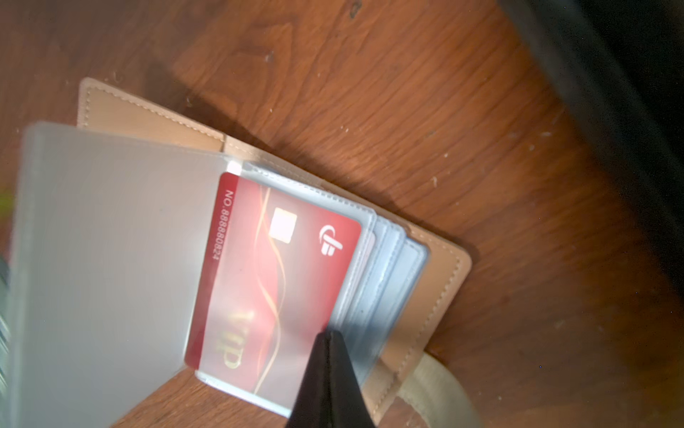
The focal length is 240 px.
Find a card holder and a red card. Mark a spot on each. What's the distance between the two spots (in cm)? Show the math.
Card holder: at (112, 112), depth ~ 10.7 cm
Red card: at (281, 245), depth ~ 9.2 cm
Offset across the image ~ 9.5 cm
Depth offset = 10.7 - 9.2 = 1.5 cm
Distance = sqrt(offset across the image**2 + depth offset**2) = sqrt(9.5**2 + 1.5**2) = 9.6 cm
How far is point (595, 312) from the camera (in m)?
0.08
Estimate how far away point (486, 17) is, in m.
0.07
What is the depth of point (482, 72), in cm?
7.6
